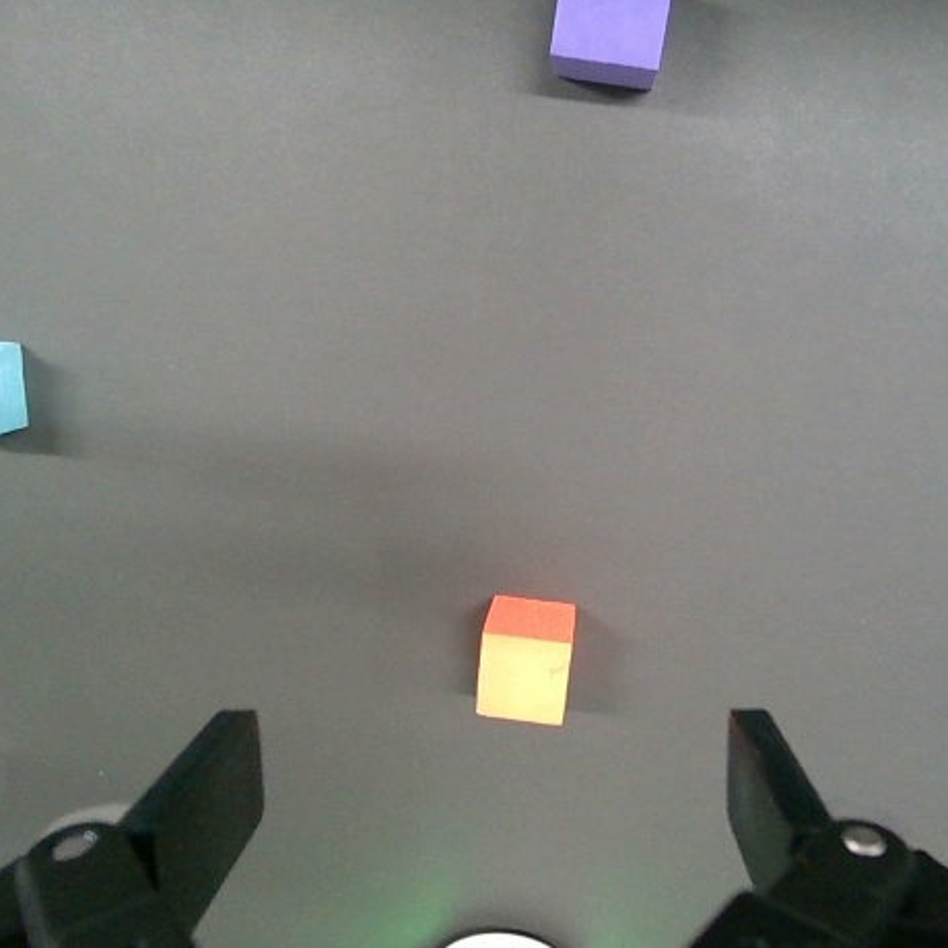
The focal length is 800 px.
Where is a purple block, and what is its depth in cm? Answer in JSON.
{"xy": [611, 25], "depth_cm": 43.5}
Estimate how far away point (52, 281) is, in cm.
55.8
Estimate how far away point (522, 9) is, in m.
0.490
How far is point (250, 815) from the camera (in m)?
0.151
